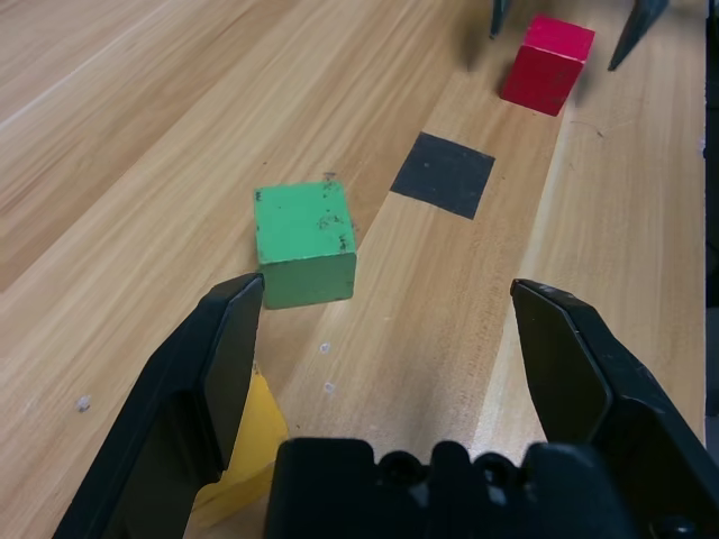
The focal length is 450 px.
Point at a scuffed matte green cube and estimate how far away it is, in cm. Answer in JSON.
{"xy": [306, 236], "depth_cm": 18.4}
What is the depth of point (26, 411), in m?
0.178
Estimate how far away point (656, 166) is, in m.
0.282
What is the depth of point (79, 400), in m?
0.182
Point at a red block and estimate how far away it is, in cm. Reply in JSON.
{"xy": [553, 55], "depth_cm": 26.8}
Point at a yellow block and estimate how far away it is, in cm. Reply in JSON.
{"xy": [245, 482], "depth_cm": 13.5}
